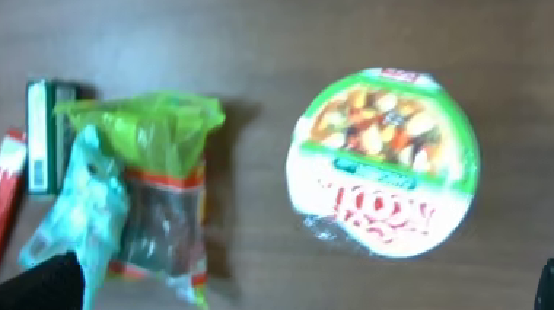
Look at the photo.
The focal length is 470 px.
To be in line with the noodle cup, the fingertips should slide 37 mm right.
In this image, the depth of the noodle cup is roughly 237 mm.
